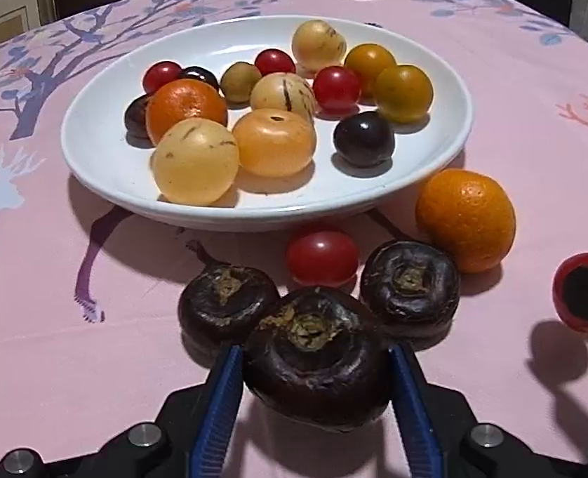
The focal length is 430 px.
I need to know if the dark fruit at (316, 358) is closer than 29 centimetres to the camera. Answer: Yes.
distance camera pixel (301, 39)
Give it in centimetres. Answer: 30 centimetres.
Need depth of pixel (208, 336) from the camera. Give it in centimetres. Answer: 15 centimetres.
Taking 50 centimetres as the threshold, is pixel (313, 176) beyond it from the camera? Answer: No.
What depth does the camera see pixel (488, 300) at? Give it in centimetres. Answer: 18 centimetres.
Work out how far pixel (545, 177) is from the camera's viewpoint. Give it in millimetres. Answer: 236 millimetres.
